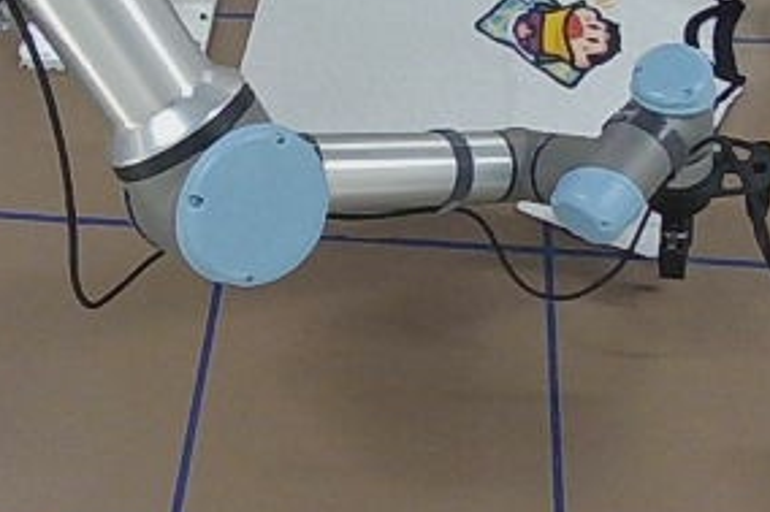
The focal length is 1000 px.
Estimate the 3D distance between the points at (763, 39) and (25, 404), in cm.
112.6
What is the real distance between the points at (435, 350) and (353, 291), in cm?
12.5
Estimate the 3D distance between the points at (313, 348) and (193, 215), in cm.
50.3
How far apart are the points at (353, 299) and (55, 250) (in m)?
0.38
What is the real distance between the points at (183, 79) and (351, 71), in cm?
75.4
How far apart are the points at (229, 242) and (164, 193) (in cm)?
5.6
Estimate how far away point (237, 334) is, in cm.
116.6
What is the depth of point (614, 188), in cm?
91.0
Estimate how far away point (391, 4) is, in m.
1.50
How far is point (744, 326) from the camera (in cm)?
117.5
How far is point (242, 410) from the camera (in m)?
1.11
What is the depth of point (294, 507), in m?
1.05
